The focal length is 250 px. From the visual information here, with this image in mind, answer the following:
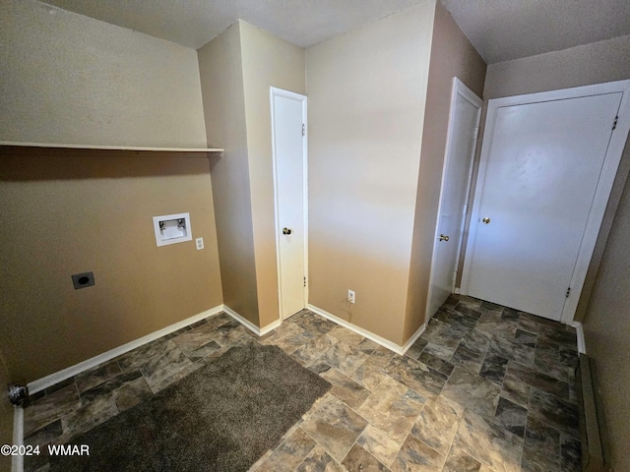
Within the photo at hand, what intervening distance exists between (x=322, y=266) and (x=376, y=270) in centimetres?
60

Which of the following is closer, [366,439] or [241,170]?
[366,439]

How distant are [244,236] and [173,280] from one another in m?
0.79

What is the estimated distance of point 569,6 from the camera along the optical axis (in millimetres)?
1529

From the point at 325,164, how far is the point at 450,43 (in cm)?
119

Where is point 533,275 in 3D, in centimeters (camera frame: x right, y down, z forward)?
(218, 40, 252)

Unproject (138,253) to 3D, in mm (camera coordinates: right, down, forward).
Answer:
(-1430, 139, 2035)

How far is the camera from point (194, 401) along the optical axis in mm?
1638

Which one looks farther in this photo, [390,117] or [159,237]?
[159,237]

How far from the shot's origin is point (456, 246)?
109 inches

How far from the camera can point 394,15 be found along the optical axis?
63.6 inches

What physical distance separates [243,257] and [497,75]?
295 centimetres

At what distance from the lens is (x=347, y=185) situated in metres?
2.10

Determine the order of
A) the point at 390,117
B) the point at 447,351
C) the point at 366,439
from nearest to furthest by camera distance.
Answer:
1. the point at 366,439
2. the point at 390,117
3. the point at 447,351

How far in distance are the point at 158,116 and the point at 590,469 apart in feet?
10.8

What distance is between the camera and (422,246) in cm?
200

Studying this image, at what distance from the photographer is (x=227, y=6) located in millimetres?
1555

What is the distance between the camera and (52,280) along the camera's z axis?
1695mm

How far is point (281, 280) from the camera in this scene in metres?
2.38

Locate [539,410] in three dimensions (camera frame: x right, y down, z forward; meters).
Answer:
(1.40, 1.09, 1.57)

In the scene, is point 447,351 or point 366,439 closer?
point 366,439

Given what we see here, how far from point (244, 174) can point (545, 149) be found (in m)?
2.68

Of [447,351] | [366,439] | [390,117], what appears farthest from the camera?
[447,351]
